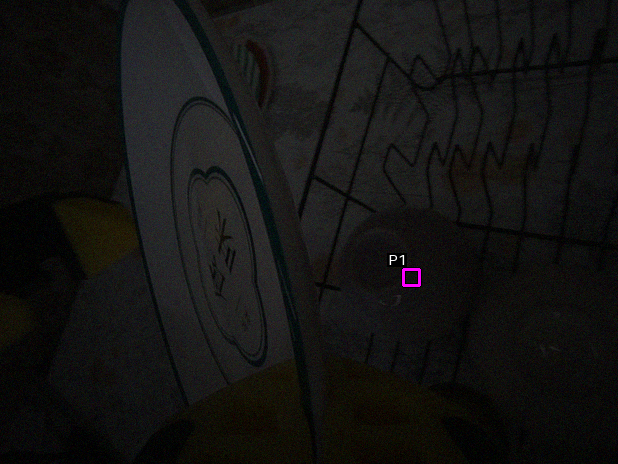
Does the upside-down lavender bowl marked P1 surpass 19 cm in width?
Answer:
no
